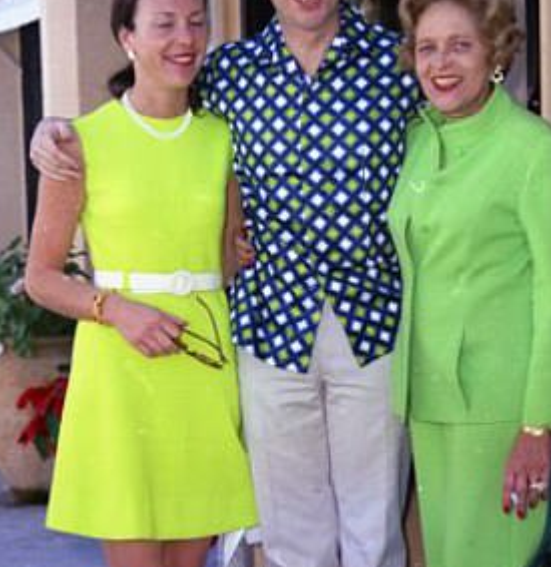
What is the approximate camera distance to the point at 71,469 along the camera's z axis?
3.77 m

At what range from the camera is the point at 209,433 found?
3797 millimetres

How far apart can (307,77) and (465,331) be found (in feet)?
2.14

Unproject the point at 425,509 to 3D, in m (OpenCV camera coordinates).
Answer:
(0.31, 0.47, 3.72)

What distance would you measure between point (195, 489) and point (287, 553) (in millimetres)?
267

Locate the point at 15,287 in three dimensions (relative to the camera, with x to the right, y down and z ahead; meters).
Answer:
(-1.07, 0.02, 7.42)

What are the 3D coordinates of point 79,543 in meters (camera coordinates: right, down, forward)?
(-0.73, 0.96, 6.68)

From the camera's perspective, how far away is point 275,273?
12.4 ft

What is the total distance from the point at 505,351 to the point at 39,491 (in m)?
4.22

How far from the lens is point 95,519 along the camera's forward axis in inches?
147

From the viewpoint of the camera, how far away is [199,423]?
3788 millimetres

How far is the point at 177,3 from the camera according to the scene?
3680 mm

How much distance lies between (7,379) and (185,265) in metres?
3.78

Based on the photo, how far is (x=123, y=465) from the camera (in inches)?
146

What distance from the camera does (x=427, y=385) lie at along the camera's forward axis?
11.8ft

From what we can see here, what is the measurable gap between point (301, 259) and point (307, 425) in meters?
0.36

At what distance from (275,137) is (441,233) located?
1.43 feet

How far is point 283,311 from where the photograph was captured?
3738 millimetres
